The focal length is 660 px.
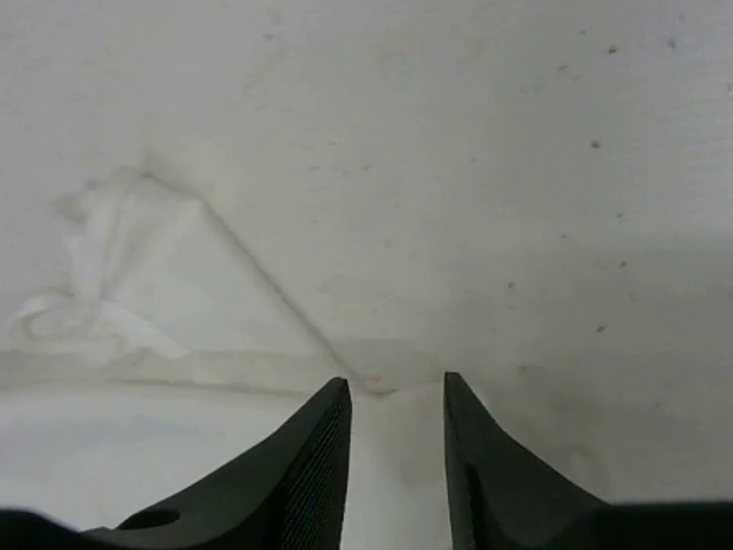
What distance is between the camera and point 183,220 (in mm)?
263

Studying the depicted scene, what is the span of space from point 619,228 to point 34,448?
31.7 centimetres

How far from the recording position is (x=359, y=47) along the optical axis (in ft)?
0.68

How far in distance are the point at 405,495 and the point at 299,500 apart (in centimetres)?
13.0

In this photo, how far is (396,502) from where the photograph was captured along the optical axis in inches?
8.37

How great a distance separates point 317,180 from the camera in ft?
0.72

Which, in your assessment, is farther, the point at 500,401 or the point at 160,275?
the point at 160,275

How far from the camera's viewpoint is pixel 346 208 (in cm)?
21.5

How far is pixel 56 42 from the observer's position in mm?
303

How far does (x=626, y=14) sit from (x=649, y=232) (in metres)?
0.05

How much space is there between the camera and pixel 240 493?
0.08 meters

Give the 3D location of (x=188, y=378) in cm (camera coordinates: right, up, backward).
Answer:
(-7.1, -4.2, -27.0)

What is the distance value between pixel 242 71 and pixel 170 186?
57 mm

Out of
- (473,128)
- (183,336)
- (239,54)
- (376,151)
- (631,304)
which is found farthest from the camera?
(183,336)

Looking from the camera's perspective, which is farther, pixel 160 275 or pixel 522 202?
pixel 160 275

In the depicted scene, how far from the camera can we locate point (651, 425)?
0.16 metres

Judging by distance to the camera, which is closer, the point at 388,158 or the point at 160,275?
the point at 388,158

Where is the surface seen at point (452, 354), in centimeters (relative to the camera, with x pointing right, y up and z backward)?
(2.6, -2.4, -19.6)

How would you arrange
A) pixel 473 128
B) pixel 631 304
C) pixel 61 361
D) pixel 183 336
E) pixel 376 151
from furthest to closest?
pixel 61 361 → pixel 183 336 → pixel 376 151 → pixel 473 128 → pixel 631 304

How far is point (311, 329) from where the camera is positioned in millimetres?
228

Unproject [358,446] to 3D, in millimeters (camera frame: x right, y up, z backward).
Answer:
(-3, -58, -220)

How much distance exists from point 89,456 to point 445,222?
224 mm

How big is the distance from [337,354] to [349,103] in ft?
0.27
